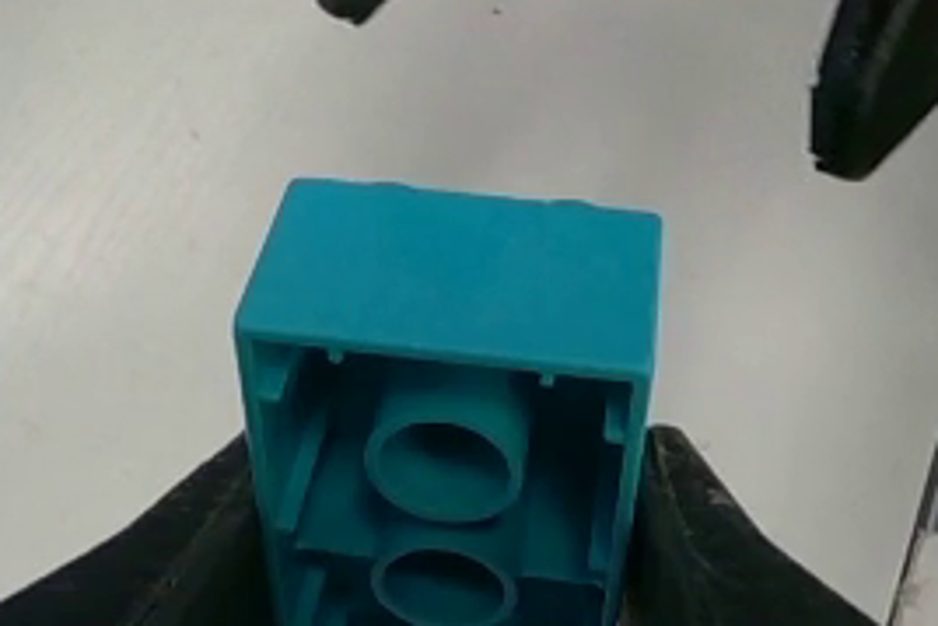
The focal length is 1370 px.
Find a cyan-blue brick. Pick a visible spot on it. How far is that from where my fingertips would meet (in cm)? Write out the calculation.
Where the fingertips would meet: pixel (442, 460), depth ~ 14.9 cm
Cyan-blue brick: pixel (442, 533), depth ~ 11.7 cm
Ahead = object depth - fingertip depth = 11.7 - 14.9 = -3.2 cm
Right of the fingertips ~ 0.1 cm
Down from the fingertips ~ 0.3 cm
Distance = sqrt(ahead**2 + right**2 + down**2) = sqrt((-3.2)**2 + 0.1**2 + 0.3**2) = 3.2 cm
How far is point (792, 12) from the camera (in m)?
0.562
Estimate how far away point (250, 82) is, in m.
0.423
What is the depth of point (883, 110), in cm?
12.6
